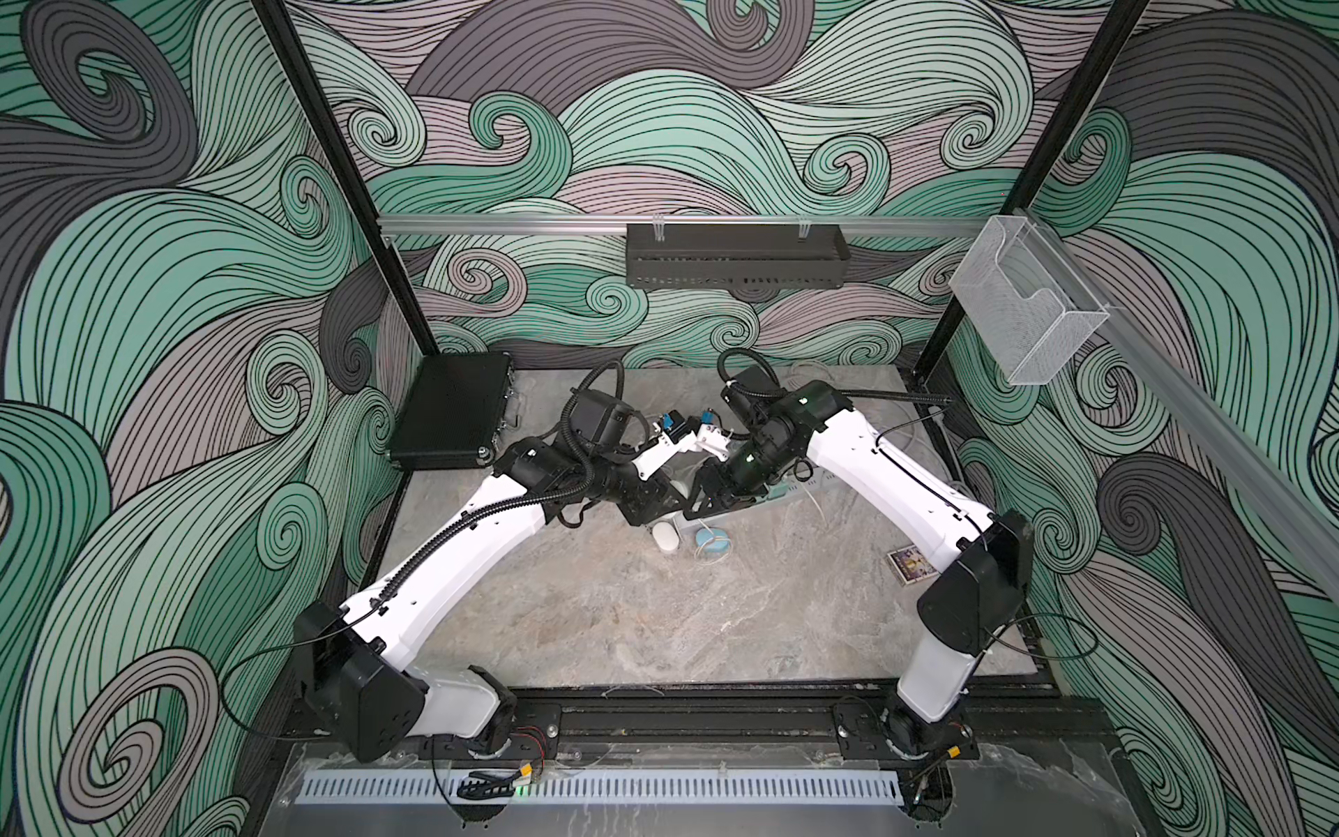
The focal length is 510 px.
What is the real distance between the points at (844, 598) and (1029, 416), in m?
0.479
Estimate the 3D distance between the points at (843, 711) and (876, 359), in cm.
81.1
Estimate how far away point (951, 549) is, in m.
0.460
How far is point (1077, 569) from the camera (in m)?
0.826
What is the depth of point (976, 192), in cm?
94.3
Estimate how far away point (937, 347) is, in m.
1.190
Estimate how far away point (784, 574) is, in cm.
91.2
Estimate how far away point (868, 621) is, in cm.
85.9
